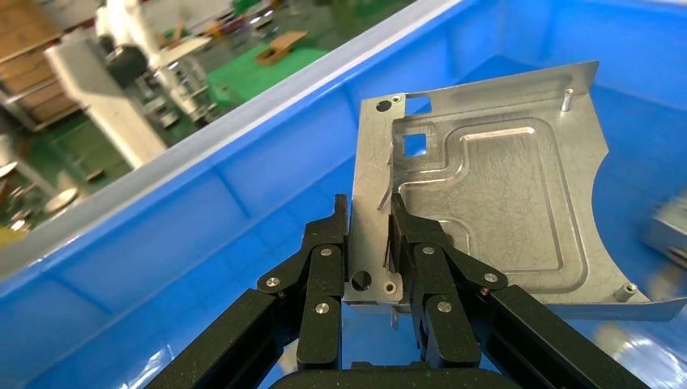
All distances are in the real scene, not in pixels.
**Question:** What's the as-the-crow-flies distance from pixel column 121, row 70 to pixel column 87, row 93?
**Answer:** 0.22 m

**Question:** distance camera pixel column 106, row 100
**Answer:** 1.61 m

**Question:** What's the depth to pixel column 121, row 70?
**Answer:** 1.69 m

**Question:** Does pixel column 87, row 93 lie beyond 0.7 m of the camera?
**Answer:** yes

